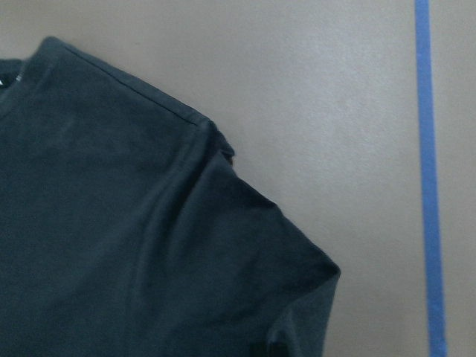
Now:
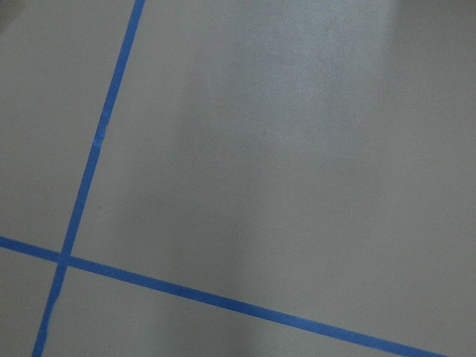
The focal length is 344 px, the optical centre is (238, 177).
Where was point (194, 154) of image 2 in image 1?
out of view
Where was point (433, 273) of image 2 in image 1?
out of view
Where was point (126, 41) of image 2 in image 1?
[424, 183]
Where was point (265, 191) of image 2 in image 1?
out of view
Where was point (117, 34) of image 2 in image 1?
[406, 175]
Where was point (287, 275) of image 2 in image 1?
out of view
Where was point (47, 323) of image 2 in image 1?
out of view
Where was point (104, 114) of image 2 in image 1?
[428, 310]
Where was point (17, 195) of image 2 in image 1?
out of view
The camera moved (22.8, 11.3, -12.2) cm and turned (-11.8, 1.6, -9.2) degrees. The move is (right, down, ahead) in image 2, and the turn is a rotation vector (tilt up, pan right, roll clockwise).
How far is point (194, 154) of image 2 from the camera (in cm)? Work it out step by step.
In image 1: out of view, so can't triangulate
Estimated depth ≈ 33.4 cm
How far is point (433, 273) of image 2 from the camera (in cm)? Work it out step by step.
In image 1: out of view, so can't triangulate
Estimated depth ≈ 31.9 cm
